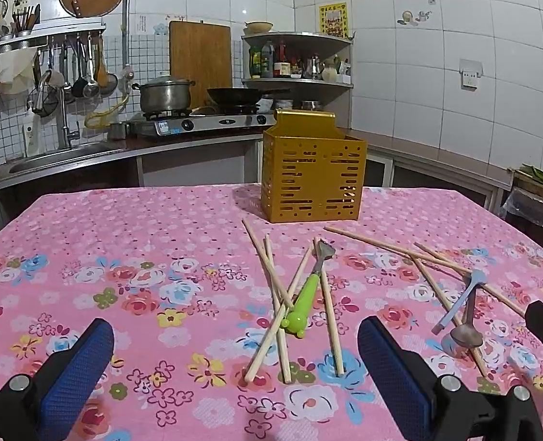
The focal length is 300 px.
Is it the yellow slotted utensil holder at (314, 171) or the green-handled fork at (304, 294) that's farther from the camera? I'd go with the yellow slotted utensil holder.
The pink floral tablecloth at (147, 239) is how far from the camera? The depth is 37.0 cm.
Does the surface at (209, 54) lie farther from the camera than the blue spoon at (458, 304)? Yes
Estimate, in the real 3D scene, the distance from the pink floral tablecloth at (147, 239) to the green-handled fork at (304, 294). Roughly 22.3 cm in a straight line.
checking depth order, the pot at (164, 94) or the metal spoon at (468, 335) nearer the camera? The metal spoon is nearer the lens.
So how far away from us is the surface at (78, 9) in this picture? Around 100.5 cm.
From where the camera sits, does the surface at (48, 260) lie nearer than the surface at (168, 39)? Yes
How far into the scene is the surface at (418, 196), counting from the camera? Approximately 63.3 cm.
